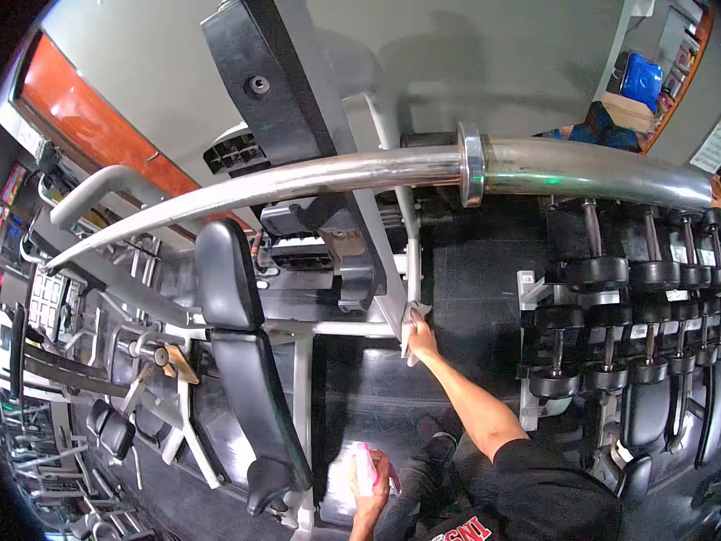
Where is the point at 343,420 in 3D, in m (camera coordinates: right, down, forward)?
(-0.102, 0.763, 1.265)

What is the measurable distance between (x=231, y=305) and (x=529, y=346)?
96.1cm

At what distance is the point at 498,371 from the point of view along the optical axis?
1.131 meters

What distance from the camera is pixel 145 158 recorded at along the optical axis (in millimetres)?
903

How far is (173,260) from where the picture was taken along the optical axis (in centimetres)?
200.3

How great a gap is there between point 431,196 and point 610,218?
2.716 feet

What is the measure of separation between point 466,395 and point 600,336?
2.063 feet

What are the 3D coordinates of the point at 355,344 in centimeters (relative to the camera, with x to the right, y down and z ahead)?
(-2.7, 37.6, 137.5)

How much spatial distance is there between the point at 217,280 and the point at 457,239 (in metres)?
1.161

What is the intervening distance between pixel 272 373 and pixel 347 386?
0.526m

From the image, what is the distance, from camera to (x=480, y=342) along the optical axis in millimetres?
1191

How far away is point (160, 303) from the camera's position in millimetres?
1794

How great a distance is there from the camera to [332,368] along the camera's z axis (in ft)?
4.425

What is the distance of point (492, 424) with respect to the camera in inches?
14.31

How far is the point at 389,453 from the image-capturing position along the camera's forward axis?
1.186 m

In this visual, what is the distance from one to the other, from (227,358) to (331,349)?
590 millimetres

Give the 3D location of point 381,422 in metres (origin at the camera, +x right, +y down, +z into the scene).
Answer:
(0.091, 0.743, 1.209)

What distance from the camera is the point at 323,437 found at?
1247 mm
